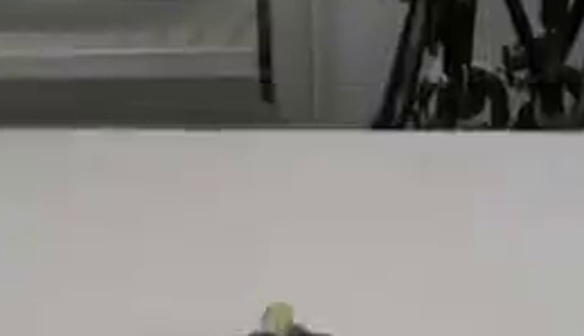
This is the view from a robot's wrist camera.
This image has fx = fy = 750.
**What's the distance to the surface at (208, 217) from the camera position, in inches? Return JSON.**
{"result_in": 18.3}

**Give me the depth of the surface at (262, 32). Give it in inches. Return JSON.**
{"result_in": 36.0}

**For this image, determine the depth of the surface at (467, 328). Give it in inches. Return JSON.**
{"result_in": 13.9}

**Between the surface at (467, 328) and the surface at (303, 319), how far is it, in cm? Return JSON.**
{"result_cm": 7.9}

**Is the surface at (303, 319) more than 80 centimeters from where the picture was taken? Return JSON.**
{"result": false}

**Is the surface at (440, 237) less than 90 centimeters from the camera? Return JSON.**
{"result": true}

